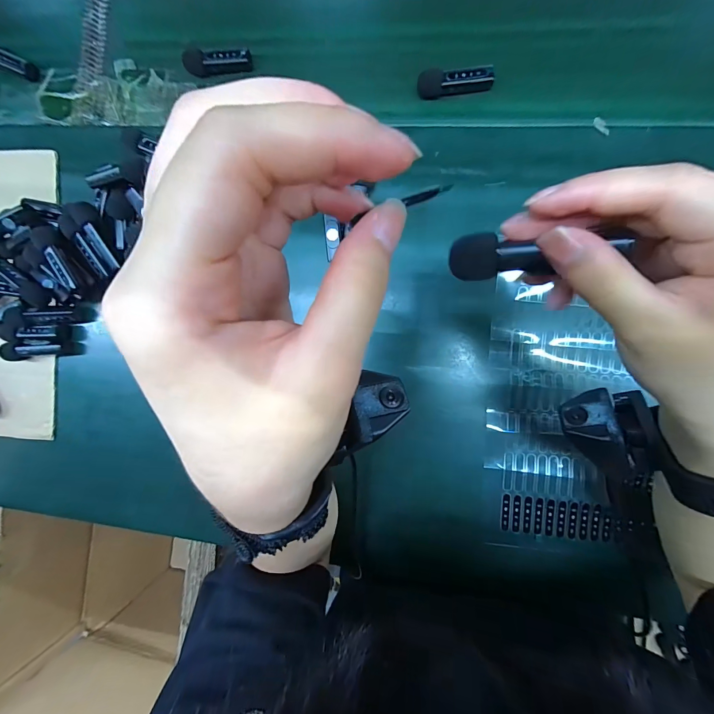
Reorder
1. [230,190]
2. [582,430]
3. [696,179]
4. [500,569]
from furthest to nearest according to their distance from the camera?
[500,569] > [582,430] > [696,179] > [230,190]

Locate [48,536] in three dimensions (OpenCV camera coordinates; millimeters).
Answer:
(-482, 281, 535)

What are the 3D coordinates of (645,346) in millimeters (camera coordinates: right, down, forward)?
(102, -4, 121)

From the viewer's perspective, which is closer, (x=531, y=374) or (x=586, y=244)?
(x=586, y=244)

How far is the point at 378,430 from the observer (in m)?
0.15

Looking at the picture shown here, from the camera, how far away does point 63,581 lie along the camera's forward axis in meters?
0.57

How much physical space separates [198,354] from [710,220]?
0.14m

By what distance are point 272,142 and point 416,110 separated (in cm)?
32.9

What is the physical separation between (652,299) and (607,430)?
10.0 cm

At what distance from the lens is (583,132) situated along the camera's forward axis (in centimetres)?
28.5

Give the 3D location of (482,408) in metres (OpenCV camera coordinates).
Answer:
(0.110, 0.045, 0.300)

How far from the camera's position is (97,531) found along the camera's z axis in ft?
2.36

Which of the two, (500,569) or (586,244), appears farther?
(500,569)

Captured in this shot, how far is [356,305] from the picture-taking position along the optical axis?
0.282 ft

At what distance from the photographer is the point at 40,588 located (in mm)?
537

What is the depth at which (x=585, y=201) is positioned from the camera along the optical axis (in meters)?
0.11

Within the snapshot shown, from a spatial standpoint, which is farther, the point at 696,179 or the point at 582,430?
the point at 582,430

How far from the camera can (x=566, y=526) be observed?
291 mm

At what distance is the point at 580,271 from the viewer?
0.12 m

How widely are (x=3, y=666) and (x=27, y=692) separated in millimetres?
74

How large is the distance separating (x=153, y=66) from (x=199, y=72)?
2.27 inches

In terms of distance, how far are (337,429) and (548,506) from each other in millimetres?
290

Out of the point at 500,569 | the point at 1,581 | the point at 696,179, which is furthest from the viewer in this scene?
the point at 1,581
